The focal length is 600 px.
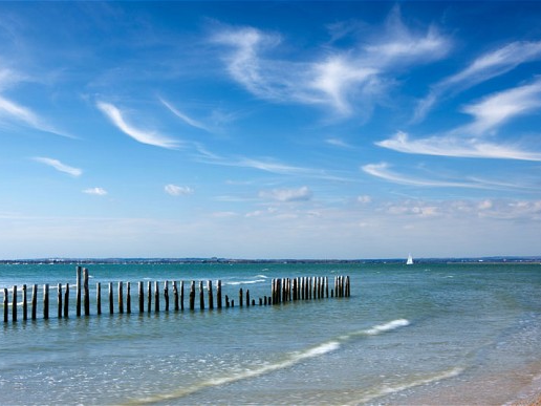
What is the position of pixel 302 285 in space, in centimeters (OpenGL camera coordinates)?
(208, -543, -3917)

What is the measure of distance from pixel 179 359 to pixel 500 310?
72.9 feet

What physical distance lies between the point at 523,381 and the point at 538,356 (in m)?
3.99

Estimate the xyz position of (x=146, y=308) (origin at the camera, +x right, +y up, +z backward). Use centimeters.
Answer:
(-706, -602, -3377)

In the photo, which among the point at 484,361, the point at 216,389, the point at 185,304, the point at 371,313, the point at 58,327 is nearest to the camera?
the point at 216,389

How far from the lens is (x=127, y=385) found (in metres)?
13.1

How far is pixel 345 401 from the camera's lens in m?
11.7

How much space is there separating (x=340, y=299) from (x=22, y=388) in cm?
2968

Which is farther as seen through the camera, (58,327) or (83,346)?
(58,327)

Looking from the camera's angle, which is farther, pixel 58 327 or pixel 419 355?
pixel 58 327

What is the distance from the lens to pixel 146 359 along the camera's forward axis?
1651cm

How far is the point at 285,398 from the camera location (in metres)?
11.9

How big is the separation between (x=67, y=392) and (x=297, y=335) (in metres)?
10.3

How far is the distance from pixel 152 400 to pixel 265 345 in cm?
730

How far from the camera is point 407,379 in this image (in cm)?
1376

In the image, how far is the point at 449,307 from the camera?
3448 centimetres

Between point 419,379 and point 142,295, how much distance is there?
1857 cm

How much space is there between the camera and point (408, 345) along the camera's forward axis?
18839mm

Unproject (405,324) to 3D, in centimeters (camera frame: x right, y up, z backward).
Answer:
(562, -509, -2515)

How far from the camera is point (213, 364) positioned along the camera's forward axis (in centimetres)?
1563

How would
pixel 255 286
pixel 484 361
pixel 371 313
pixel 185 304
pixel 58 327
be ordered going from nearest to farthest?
pixel 484 361
pixel 58 327
pixel 371 313
pixel 185 304
pixel 255 286

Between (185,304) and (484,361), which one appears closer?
(484,361)

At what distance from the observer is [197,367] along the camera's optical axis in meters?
15.2
